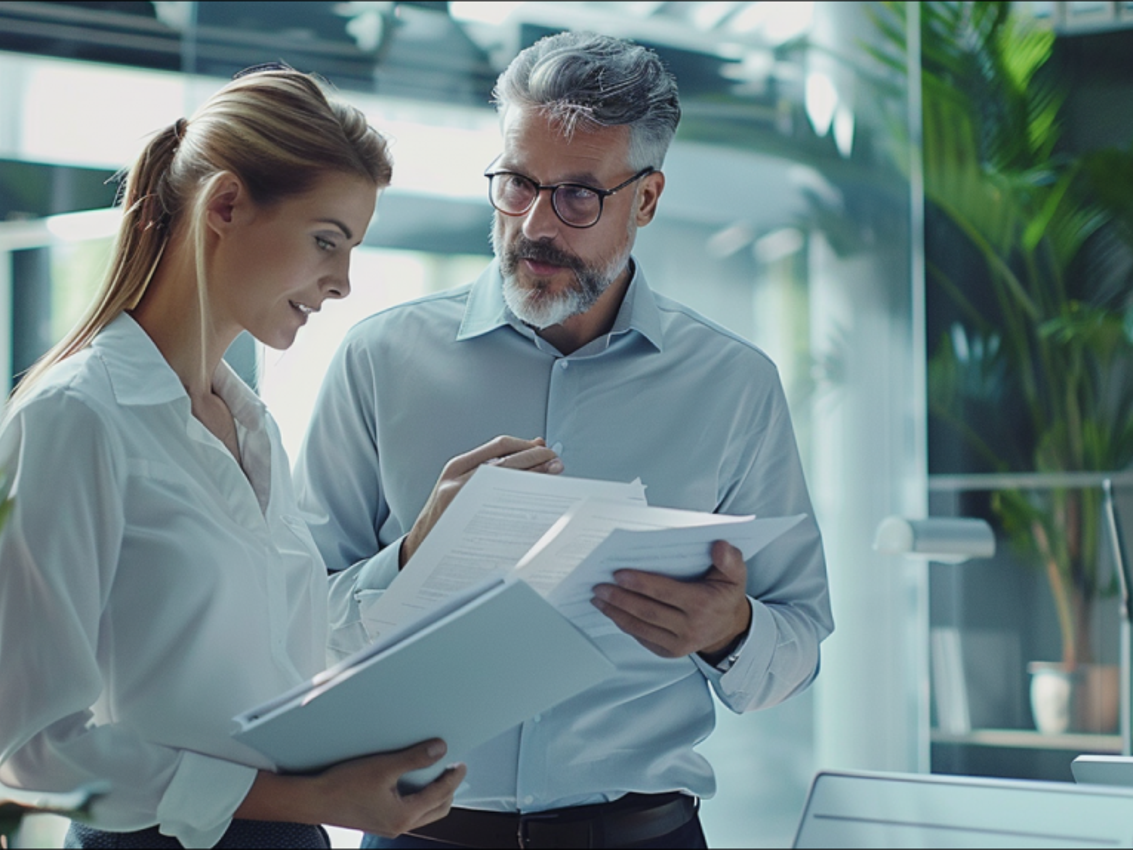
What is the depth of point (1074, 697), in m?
3.641
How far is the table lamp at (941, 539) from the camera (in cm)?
307.0
